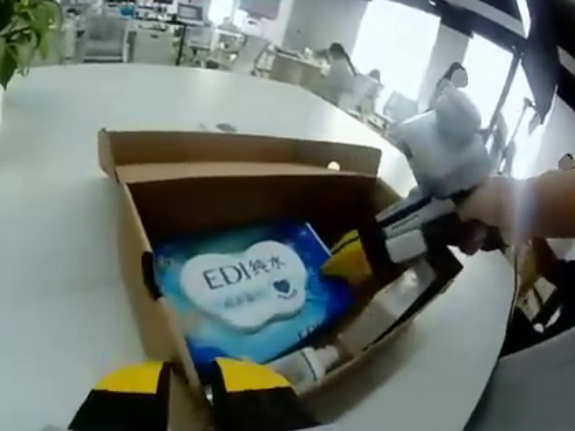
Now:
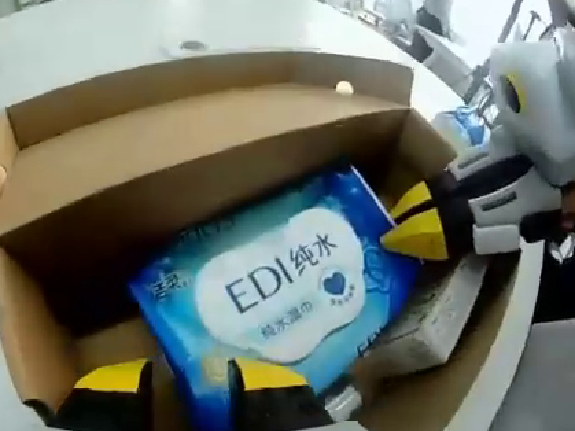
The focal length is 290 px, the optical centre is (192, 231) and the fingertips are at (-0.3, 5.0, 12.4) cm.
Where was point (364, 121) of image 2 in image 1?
[340, 180]
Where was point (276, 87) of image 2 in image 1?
[284, 163]
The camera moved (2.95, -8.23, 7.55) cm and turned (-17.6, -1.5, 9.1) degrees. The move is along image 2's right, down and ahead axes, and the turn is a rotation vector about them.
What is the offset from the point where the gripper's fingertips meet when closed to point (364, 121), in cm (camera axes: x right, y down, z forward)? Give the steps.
Same point in image 1: (340, 180)
Lens distortion: too large to triangulate
Estimated depth ≈ 15.6 cm
Right of the camera ≈ 11.3 cm
Down from the camera ≈ -7.2 cm
From the fingertips = (right, down, depth) − fingertips = (11.3, -7.2, 15.6) − (-0.3, 5.0, 12.4) = (11.6, -12.2, 3.2) cm
Between the fingers? no
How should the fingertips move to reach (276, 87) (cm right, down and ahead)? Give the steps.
Same point in image 1: (284, 163)
Lens distortion: too large to triangulate
Estimated depth ≈ 25.7 cm
Right of the camera ≈ 8.4 cm
Down from the camera ≈ -14.5 cm
From the fingertips = (right, down, depth) − fingertips = (8.4, -14.5, 25.7) − (-0.3, 5.0, 12.4) = (8.7, -19.5, 13.3) cm
Between the fingers? no
